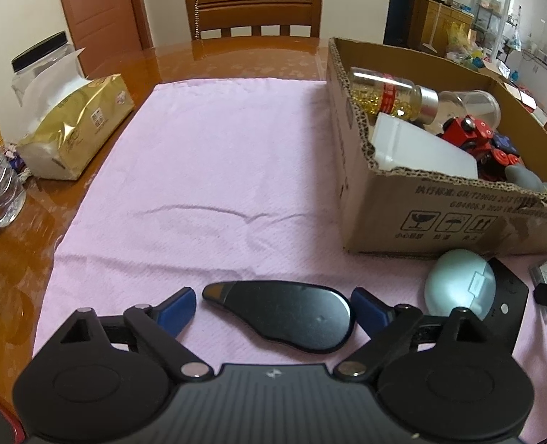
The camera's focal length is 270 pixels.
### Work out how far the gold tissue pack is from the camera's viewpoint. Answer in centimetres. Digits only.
20.3

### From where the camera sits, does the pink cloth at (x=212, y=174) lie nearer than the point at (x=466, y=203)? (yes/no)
No.

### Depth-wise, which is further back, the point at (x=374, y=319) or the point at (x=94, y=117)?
point at (x=94, y=117)

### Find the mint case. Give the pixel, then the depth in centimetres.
(x=459, y=284), 13.3 centimeters

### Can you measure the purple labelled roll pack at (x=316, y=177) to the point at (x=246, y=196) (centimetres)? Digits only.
Not visible.

